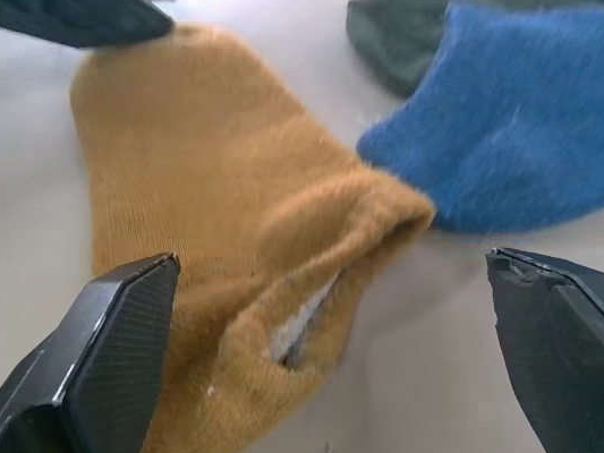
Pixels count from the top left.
Input: Is the point at (538, 30) at a shallower depth than the point at (201, 394)?
Output: Nope
Input: Which sits in front relative to the camera, the point at (511, 25) or the point at (92, 352)?
Output: The point at (92, 352)
Input: What's the distance from my viewpoint to the point at (511, 46)?
Output: About 5.6 in
Input: Which of the point at (513, 66) and the point at (379, 182) is the camera farther from?
Output: The point at (513, 66)
